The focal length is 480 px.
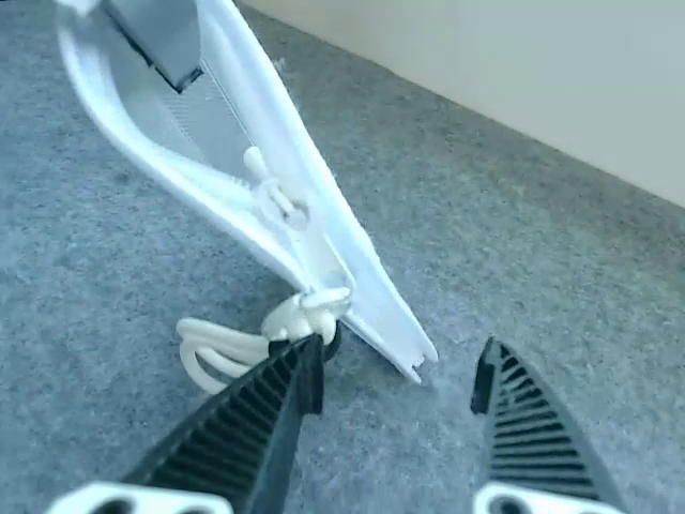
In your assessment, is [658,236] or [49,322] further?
[658,236]

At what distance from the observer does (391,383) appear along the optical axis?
27.0cm

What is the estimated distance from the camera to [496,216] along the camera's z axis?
0.386 m

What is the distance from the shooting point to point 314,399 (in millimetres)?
121

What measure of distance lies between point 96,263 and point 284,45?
1.148ft

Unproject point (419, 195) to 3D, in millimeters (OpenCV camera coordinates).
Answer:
(52, -50, 391)

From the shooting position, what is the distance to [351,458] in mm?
239

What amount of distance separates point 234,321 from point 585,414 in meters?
0.208

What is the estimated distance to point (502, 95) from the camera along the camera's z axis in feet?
1.564

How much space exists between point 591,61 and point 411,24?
17.9 centimetres

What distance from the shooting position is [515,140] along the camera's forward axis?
1.540 ft

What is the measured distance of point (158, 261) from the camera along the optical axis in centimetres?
30.8

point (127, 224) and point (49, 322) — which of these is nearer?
point (49, 322)

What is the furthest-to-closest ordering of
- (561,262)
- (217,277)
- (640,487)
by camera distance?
(561,262) > (217,277) > (640,487)

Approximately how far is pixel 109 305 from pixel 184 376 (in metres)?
0.067

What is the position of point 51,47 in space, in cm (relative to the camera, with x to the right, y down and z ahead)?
(-29.8, -20.6, 47.3)

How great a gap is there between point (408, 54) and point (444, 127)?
10.6 cm

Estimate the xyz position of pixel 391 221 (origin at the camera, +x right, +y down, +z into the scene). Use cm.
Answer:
(2.7, -2.7, 36.5)

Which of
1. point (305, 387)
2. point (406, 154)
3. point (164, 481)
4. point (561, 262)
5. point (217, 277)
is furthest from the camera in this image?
point (406, 154)

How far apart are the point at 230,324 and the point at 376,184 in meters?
0.173

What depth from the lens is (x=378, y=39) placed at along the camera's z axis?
525mm

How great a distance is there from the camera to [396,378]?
0.273 meters

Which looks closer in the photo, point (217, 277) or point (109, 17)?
point (109, 17)
